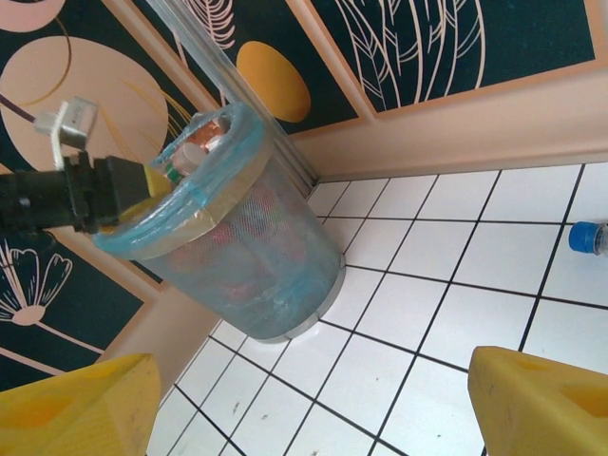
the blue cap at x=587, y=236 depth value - 35.7 centimetres
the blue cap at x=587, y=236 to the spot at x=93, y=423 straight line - 42.6 centimetres
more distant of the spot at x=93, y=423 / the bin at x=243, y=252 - The bin at x=243, y=252
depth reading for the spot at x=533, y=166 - 51.0 centimetres
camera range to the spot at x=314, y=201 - 80.7 centimetres
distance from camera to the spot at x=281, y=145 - 84.4 centimetres
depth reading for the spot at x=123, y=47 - 66.1 centimetres
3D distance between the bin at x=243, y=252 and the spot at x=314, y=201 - 37.3 centimetres
